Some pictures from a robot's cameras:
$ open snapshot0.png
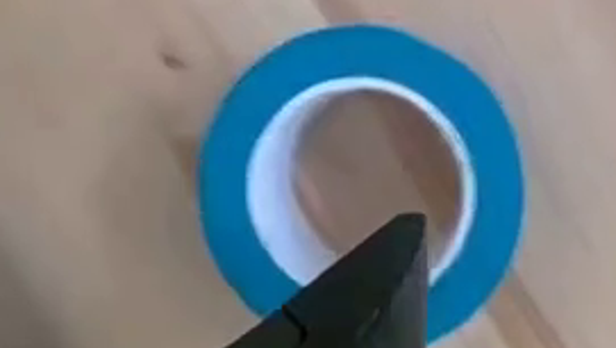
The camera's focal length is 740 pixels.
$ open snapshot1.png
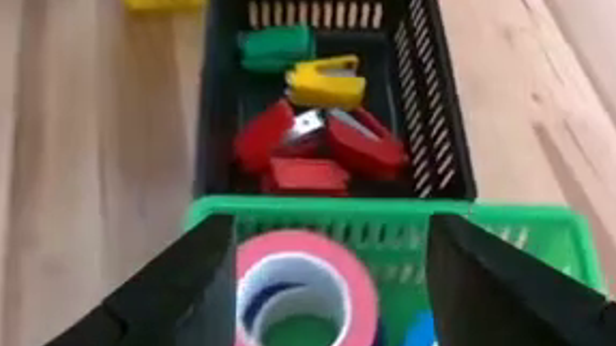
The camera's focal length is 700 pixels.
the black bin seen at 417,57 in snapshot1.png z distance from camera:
13.6 in
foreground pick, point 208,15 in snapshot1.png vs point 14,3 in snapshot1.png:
point 208,15 in snapshot1.png
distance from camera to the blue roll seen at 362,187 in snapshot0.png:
6.3 in
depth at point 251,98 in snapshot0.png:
5.5 in
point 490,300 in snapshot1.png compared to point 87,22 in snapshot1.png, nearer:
point 490,300 in snapshot1.png
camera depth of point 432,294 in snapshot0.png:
5.3 in
